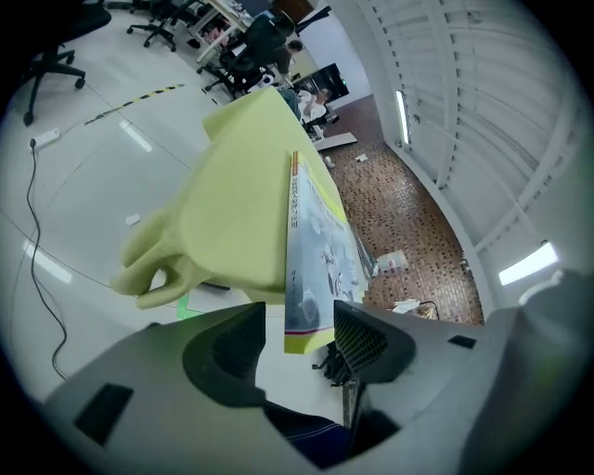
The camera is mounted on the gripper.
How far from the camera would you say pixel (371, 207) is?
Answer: Around 294 centimetres.
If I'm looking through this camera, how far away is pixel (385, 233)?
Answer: Around 254 centimetres.
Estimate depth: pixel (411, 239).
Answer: Around 223 centimetres.
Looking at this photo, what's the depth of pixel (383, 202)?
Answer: Around 284 centimetres.
